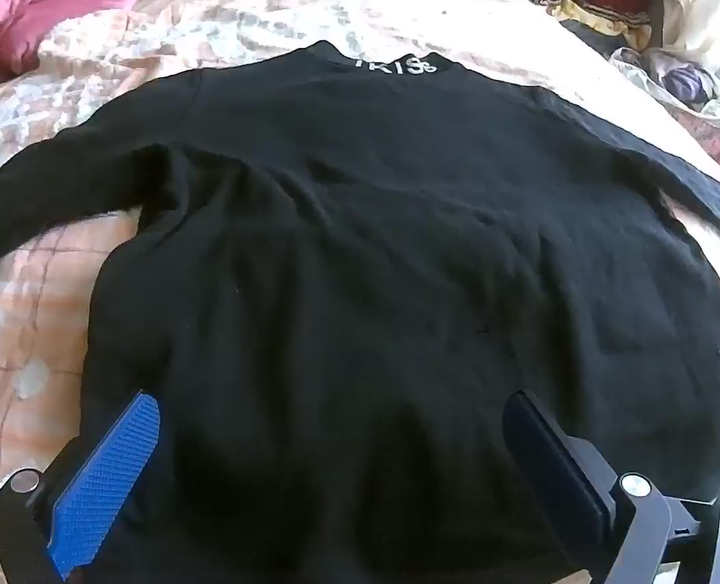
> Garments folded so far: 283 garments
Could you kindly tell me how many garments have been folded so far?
283 garments.
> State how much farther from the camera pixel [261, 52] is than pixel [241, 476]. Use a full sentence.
Pixel [261, 52] is more remote from the camera than pixel [241, 476] by 263 millimetres.
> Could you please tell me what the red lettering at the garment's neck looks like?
The lettering is actually white.
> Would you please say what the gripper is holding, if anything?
Nothing; its jaws are open.
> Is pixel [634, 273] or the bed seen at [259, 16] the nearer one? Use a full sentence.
Comparing pixel [634, 273] and the bed seen at [259, 16], the smaller distance from the camera belongs to pixel [634, 273].
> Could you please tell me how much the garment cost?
I'm afraid I can't tell its price from a photo.
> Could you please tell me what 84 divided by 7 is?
84 divided by 7 is 12.
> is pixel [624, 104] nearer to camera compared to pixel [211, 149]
no
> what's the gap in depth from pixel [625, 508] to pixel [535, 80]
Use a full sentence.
Taking pixel [625, 508] as the reference, pixel [535, 80] is farther away by 397 millimetres.
